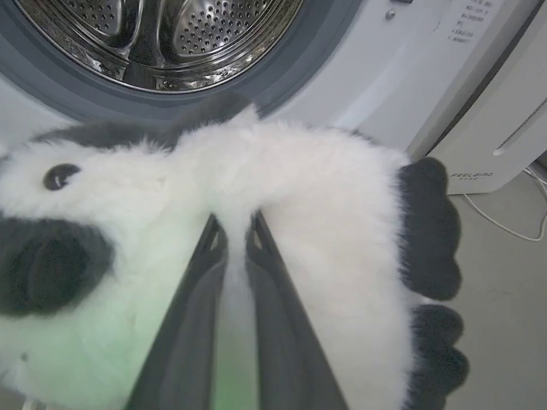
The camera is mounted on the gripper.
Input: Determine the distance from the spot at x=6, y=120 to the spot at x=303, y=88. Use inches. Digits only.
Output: 11.8
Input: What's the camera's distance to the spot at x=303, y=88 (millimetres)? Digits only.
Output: 296
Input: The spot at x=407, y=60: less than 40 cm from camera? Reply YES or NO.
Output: YES
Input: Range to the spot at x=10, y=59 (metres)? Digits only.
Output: 0.203
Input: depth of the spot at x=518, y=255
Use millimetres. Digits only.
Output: 798
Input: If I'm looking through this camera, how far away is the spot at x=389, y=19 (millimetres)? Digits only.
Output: 265
